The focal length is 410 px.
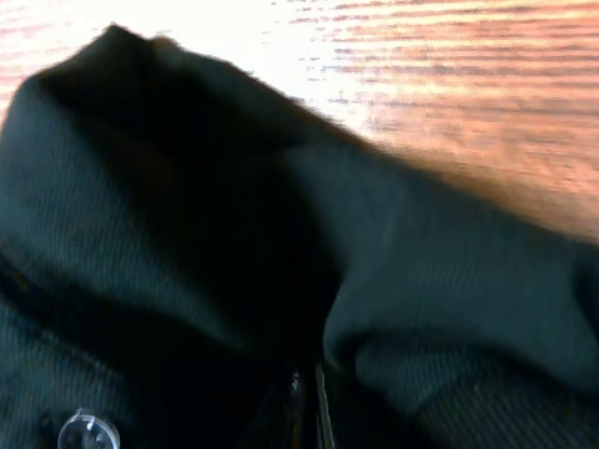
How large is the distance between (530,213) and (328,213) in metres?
0.042

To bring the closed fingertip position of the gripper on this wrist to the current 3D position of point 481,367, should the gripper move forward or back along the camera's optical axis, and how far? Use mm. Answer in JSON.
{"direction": "back", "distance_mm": 21}

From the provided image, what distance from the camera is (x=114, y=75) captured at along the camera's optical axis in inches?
4.26

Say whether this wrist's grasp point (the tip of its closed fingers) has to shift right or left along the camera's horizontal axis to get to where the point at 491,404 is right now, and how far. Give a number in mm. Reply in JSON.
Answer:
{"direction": "right", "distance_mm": 29}

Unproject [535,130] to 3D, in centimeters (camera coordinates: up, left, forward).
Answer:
(1.8, -4.5, 7.4)

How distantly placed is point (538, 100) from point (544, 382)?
5.2 cm

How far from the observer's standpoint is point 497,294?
2.95 inches

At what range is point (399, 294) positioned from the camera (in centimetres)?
8.3

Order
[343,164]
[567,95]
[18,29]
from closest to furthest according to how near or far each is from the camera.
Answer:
[567,95] → [343,164] → [18,29]

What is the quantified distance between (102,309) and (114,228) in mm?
18

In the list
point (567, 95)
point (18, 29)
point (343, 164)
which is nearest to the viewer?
point (567, 95)

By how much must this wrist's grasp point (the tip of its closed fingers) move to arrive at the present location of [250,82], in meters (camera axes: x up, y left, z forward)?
(0.070, 0.017, 0.008)

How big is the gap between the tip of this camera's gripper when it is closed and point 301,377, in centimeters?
1.8

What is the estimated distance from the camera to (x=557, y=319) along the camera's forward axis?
71 millimetres

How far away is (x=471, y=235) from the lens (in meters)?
0.078

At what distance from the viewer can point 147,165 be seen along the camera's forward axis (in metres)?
0.098

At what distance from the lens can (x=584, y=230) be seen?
0.237ft

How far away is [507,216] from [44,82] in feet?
0.359

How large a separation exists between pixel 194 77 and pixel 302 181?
4.4 centimetres

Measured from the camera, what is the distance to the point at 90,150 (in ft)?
0.302

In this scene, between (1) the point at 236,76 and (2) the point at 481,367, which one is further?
(1) the point at 236,76

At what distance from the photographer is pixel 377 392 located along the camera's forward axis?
0.080 m

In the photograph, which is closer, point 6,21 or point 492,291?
point 492,291

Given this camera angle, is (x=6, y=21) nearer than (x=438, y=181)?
No

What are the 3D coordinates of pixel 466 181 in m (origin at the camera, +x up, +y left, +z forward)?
(0.009, -0.035, 0.082)

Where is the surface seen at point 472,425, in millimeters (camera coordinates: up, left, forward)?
(-35, -30, 69)
